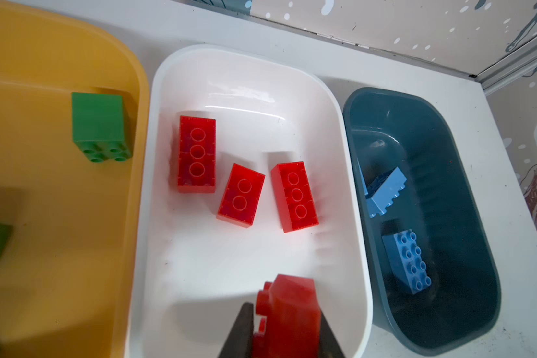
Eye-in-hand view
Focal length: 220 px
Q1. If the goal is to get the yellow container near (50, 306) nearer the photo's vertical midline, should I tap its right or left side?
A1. left

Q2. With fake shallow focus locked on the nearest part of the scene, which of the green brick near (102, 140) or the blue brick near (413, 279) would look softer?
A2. the blue brick

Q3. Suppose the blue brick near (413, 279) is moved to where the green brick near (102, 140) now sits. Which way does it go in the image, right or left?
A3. left

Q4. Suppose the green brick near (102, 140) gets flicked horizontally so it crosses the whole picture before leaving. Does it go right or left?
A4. right

